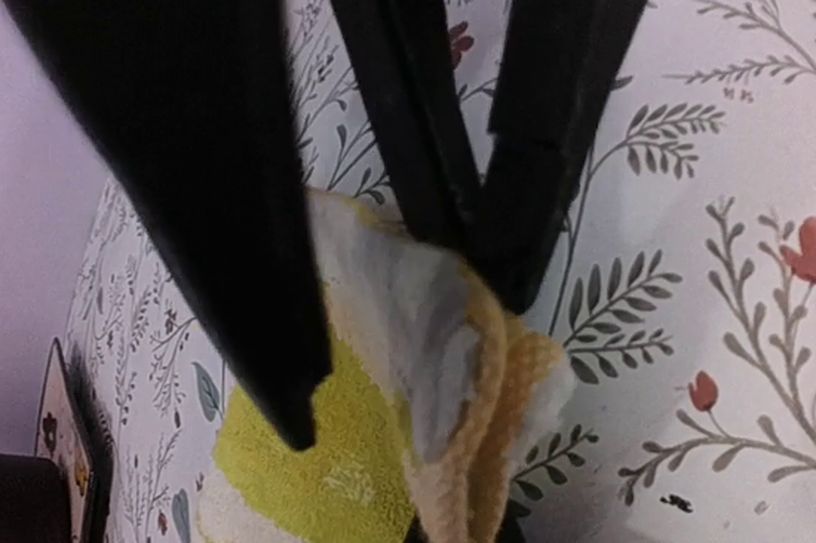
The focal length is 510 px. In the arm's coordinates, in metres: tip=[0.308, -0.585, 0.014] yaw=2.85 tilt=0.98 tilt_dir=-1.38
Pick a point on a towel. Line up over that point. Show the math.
Towel: at (281, 509)
Going straight down, the gripper lands at: (481, 503)
Error right in the image ≈ -0.054 m
Error up in the image ≈ -0.007 m
Image right, in the arm's axes = (cos(yaw), sin(yaw)) = (cos(2.85), sin(2.85)) = (-0.958, 0.287)
Image up, in the arm's axes = (-sin(yaw), cos(yaw)) = (-0.287, -0.958)
Move = error right × image right + error up × image up = -0.054 × (-0.958, 0.287) + (-0.007) × (-0.287, -0.958) = (0.054, -0.009) m
Goal = tip + move = (0.308, -0.585) + (0.054, -0.009) = (0.362, -0.594) m
Distance to move = √(0.054² + (-0.009)²) = 0.055 m
Lined up before the move (within 0.02 m)? 0.055 ≥ 0.02, so no
